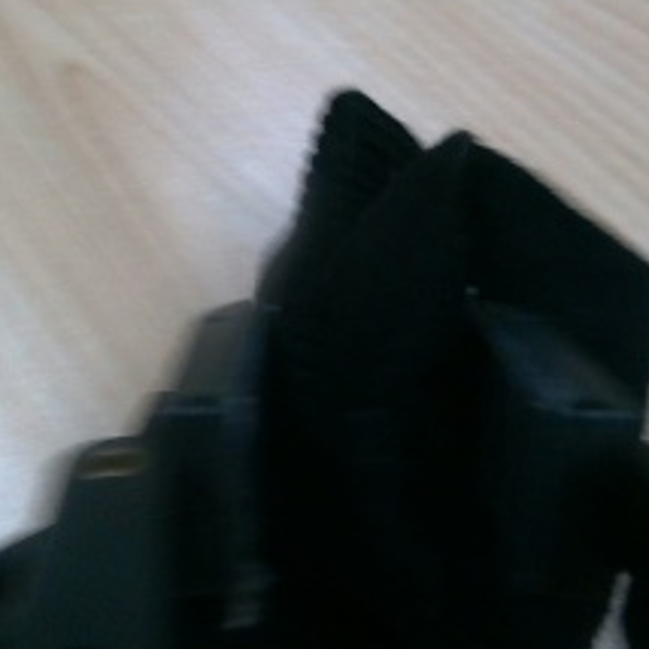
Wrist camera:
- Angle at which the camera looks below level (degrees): 66
